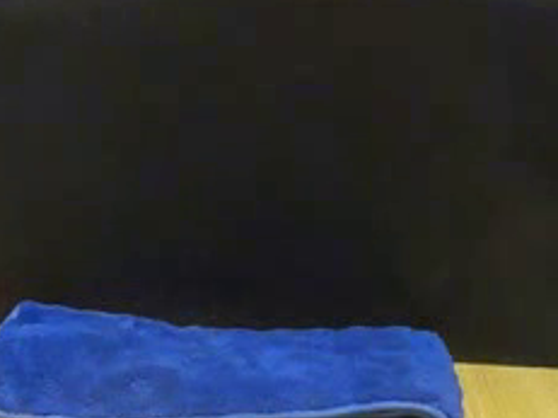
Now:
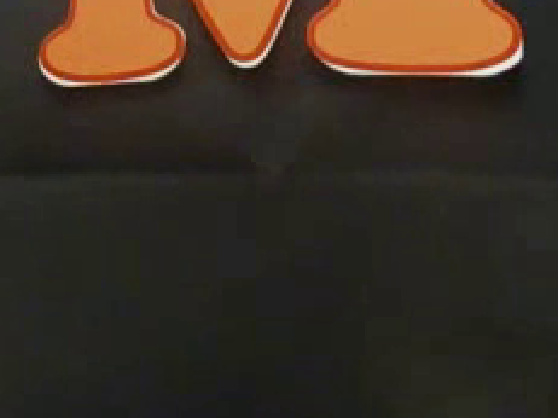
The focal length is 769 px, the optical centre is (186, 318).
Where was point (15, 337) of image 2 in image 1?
[54, 160]
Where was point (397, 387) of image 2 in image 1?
[453, 211]
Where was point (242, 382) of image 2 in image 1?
[292, 203]
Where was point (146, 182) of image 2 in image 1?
out of view
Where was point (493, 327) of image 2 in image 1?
[553, 152]
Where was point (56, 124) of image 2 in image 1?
out of view
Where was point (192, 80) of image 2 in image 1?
out of view
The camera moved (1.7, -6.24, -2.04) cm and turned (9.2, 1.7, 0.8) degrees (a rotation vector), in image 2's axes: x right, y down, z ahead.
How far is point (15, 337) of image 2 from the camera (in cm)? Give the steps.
Match in image 1: (54, 160)
Lens distortion: too large to triangulate
Depth by eye ≈ 63.6 cm
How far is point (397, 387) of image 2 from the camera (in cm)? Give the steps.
Match in image 1: (453, 211)
Lens distortion: too large to triangulate
Depth by eye ≈ 55.3 cm
